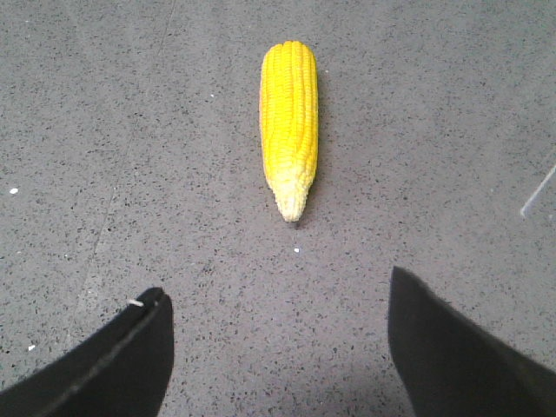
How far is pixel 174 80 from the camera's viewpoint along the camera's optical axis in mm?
427

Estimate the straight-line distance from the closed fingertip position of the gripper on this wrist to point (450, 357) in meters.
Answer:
0.046

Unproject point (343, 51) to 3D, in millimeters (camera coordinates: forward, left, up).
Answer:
(460, -73, 157)

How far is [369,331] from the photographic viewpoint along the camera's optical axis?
0.286 m

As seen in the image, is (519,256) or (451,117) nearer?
(519,256)

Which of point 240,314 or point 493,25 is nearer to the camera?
point 240,314

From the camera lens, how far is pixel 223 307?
0.294 m

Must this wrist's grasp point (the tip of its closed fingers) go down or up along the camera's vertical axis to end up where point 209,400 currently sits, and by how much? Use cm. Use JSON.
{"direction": "down", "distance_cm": 9.0}

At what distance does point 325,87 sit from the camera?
42.6 centimetres

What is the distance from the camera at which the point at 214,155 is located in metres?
0.373

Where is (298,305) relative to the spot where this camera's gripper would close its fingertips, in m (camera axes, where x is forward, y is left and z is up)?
(0.179, -0.013, -0.042)

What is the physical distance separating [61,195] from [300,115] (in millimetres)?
200

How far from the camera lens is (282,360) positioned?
0.900ft

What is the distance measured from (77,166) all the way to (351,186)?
229mm

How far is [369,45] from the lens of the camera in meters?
0.467

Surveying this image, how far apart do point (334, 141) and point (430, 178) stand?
3.45 inches

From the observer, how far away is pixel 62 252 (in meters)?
0.315

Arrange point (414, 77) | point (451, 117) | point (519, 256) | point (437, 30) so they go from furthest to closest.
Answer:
point (437, 30) → point (414, 77) → point (451, 117) → point (519, 256)

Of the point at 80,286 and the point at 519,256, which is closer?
the point at 80,286

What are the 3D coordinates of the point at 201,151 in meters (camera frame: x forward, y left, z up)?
(0.375, 0.065, 0.041)

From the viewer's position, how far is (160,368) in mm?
104

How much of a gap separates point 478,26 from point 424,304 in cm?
49.3

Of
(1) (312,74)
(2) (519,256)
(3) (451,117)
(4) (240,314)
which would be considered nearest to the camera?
(4) (240,314)

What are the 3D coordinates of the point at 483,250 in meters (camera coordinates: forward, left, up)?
(0.323, -0.156, -0.039)

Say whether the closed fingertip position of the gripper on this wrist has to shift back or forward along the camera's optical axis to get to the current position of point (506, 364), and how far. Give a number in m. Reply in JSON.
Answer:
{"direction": "back", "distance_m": 0.043}

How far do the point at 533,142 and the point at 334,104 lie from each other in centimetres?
18.2

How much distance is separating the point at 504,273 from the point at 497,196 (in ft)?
0.230
